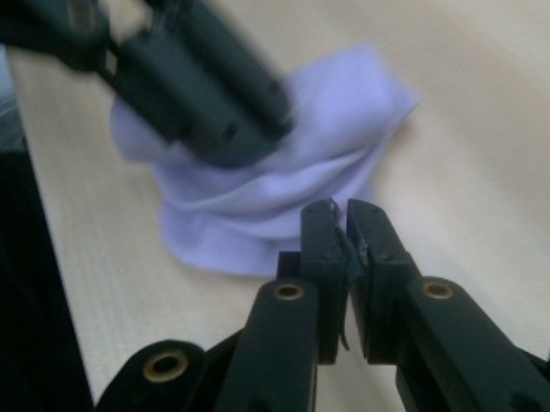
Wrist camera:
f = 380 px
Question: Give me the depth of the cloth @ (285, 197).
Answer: Close to 10.2 centimeters.

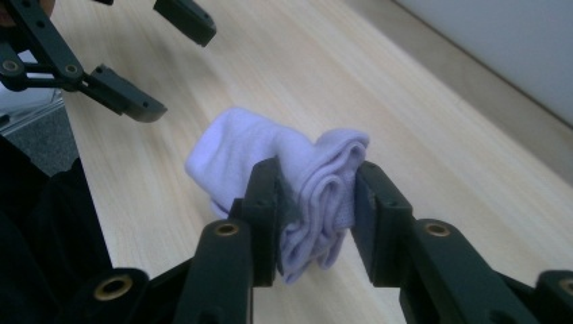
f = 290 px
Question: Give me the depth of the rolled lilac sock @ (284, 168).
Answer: Close to 9.2 centimeters.

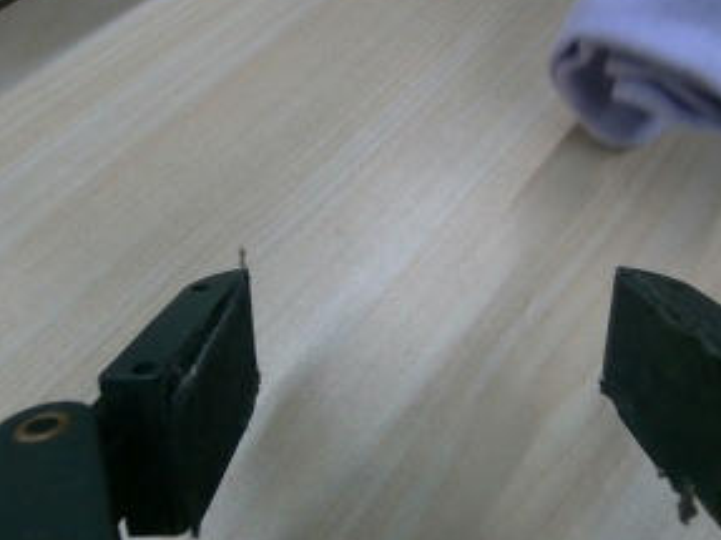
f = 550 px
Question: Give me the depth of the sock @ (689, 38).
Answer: Close to 10.3 centimeters.

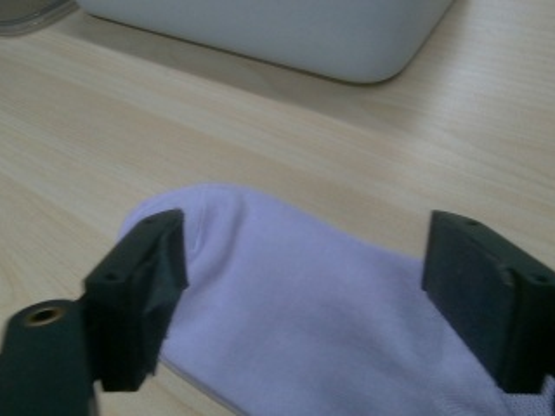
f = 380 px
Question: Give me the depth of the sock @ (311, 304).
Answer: Close to 15.4 centimeters.

